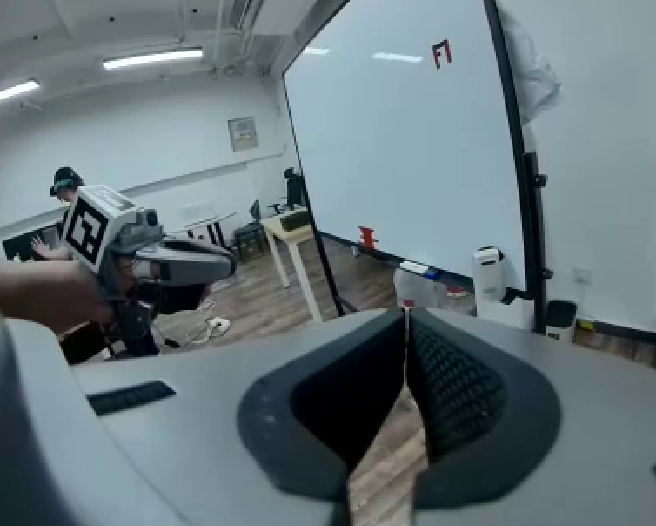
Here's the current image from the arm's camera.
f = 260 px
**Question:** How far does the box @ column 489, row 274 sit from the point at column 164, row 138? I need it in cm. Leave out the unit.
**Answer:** 490

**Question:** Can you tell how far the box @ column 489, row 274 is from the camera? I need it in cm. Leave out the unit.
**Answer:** 51

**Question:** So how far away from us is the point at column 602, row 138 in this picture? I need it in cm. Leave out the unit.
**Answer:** 64

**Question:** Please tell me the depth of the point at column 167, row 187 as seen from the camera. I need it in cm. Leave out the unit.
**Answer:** 407

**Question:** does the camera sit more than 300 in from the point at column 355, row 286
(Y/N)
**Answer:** N

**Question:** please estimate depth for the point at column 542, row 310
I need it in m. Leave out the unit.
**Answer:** 0.48

